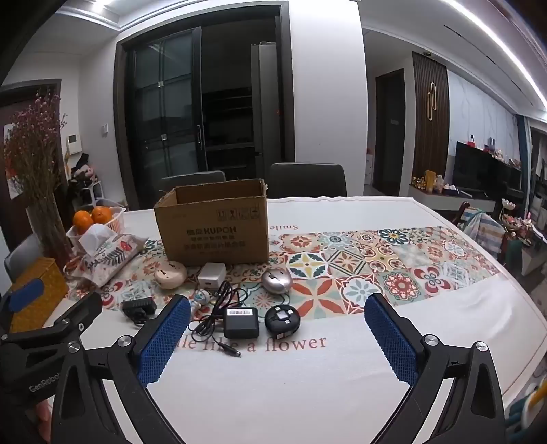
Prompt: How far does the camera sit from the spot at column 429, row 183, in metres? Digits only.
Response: 2.04

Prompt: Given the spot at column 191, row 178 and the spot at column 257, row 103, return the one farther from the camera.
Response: spot at column 257, row 103

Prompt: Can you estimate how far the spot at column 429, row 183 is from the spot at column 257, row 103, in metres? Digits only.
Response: 2.16

